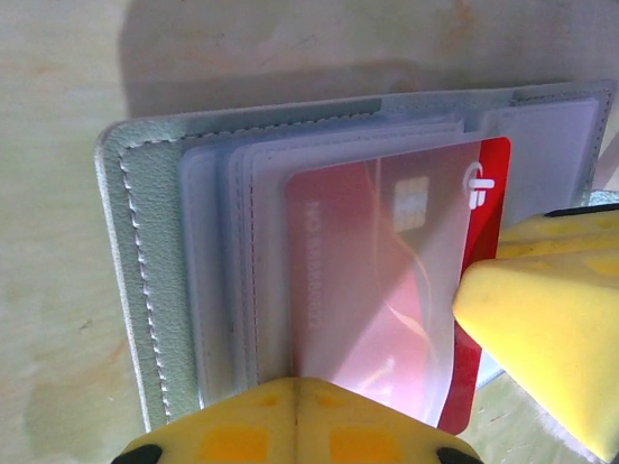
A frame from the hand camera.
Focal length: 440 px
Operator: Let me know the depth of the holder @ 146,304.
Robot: Around 7.7 cm.
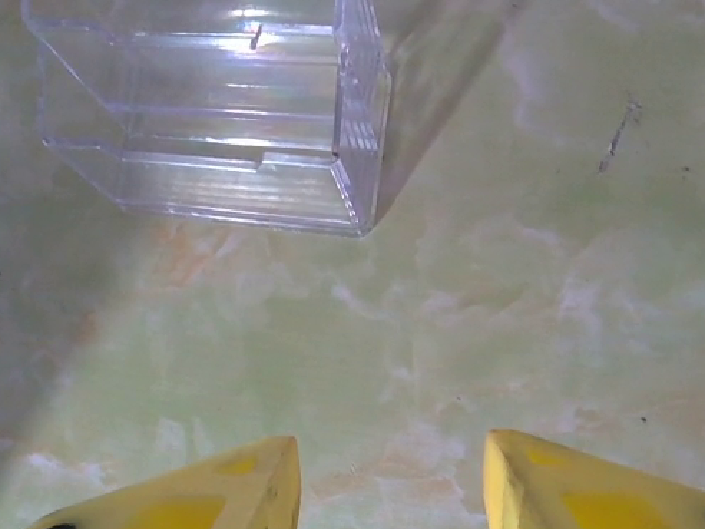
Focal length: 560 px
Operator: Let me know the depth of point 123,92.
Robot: Around 22.8 cm.
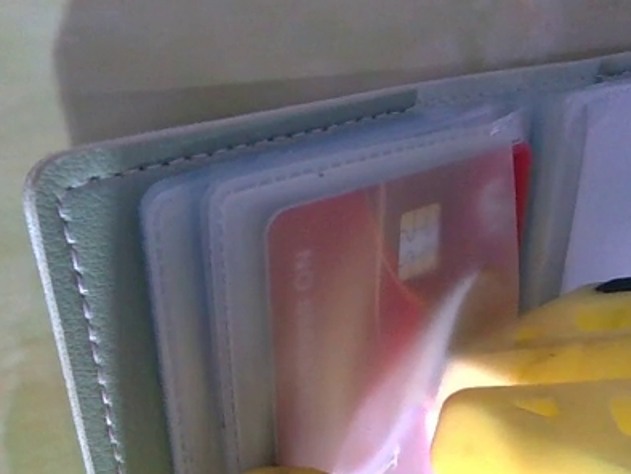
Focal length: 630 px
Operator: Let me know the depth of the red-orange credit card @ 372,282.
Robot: Around 9.2 cm.
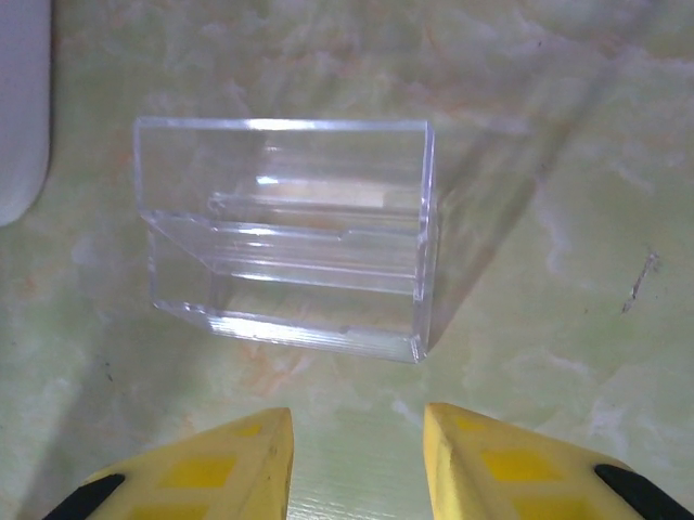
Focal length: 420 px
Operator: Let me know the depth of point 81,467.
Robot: Around 22.1 cm.
